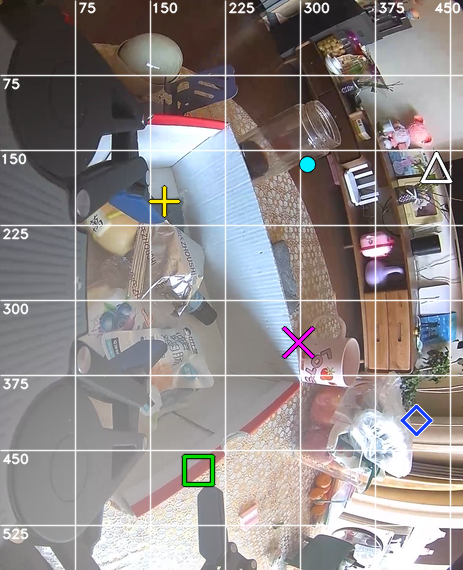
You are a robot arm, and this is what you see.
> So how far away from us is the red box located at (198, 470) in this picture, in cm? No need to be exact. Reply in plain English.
I'd say 16cm.
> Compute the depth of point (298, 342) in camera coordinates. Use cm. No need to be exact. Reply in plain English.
It's 43cm away.
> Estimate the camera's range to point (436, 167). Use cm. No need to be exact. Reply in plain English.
About 121cm from the camera.
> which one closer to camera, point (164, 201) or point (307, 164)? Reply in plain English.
The nearer one is point (164, 201).
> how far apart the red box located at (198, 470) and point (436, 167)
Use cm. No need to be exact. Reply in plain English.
Roughly 195cm.
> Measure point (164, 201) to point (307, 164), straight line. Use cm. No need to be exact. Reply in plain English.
About 147cm, straight-line.
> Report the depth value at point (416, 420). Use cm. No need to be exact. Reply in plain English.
The depth is 123cm.
